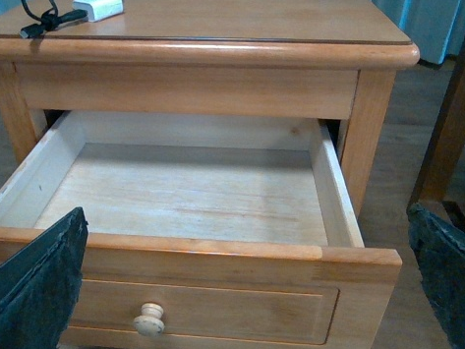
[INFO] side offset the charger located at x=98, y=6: 136 millimetres left
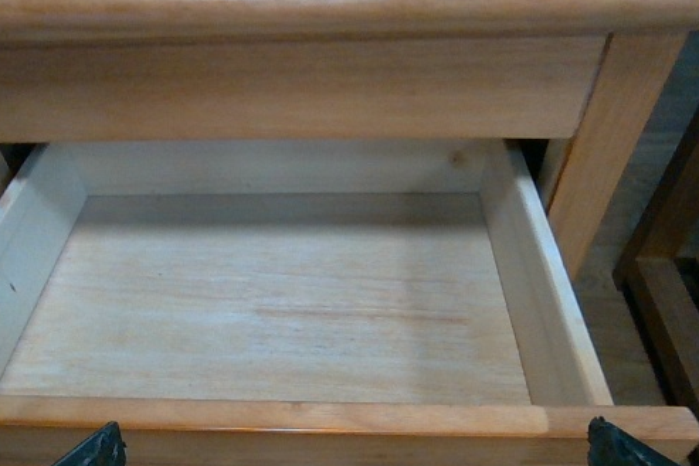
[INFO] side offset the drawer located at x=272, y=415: 19 millimetres left
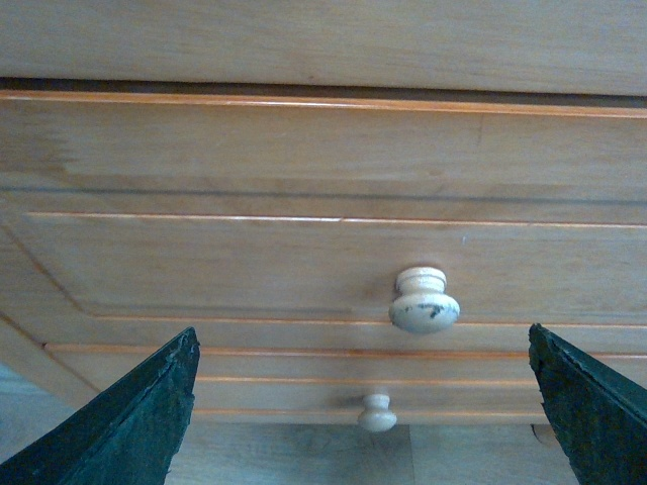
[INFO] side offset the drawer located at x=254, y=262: 33 millimetres left
